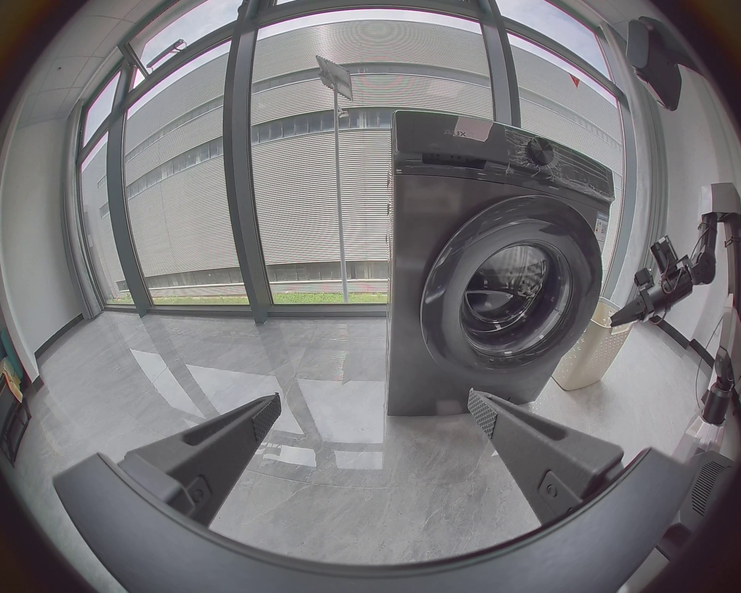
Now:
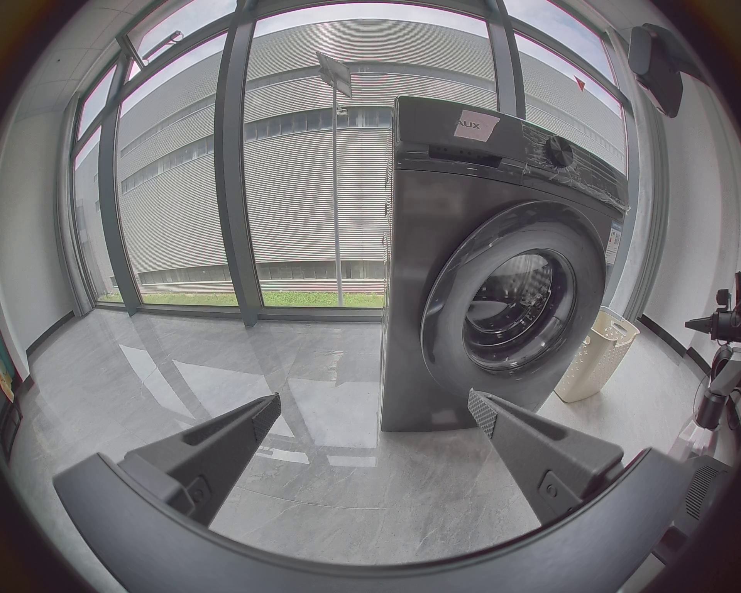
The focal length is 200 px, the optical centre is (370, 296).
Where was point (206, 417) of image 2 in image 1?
[220, 409]
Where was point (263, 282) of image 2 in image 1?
[271, 283]
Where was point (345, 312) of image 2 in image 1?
[351, 308]
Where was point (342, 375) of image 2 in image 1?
[349, 366]
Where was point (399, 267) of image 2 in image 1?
[400, 261]
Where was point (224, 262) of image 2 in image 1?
[230, 264]
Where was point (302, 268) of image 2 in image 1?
[309, 267]
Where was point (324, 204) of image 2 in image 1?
[328, 204]
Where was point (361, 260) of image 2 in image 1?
[365, 260]
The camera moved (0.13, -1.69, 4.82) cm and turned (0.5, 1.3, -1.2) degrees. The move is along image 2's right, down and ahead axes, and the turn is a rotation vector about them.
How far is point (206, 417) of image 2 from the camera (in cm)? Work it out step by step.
In image 1: (220, 409)
Lens distortion: too large to triangulate
Depth by eye ≈ 55.5 cm
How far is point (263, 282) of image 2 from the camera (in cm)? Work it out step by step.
In image 1: (271, 283)
Lens distortion: too large to triangulate
Depth by eye ≈ 118.1 cm
